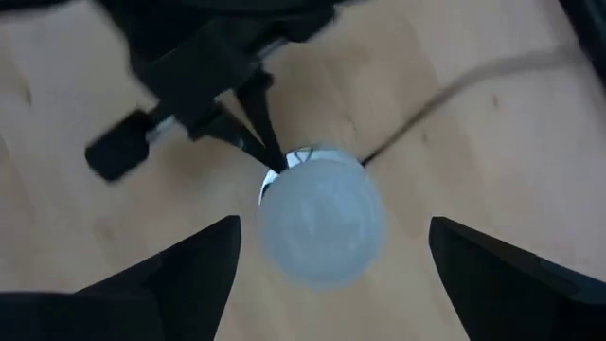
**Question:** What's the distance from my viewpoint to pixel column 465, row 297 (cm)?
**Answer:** 8.5 cm

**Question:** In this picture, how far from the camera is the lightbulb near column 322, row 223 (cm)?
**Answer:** 12.6 cm

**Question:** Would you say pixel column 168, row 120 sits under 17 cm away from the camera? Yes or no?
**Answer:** no

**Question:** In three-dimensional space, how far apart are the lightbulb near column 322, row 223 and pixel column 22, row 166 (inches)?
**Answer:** 12.5 in

